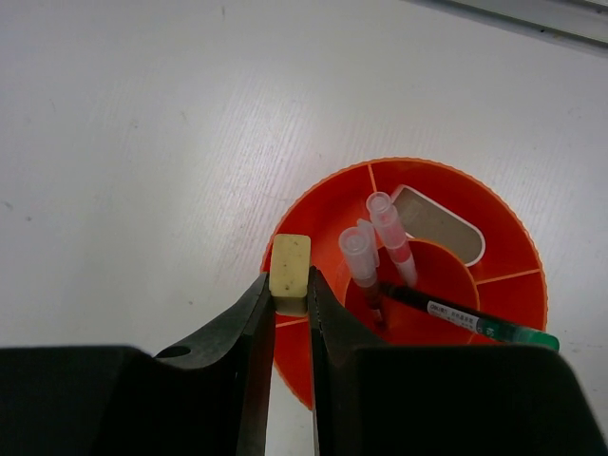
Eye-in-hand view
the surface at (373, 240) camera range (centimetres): 14
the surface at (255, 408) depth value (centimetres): 8
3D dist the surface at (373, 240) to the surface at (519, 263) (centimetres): 11
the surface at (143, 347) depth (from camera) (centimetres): 30
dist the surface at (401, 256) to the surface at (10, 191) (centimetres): 33
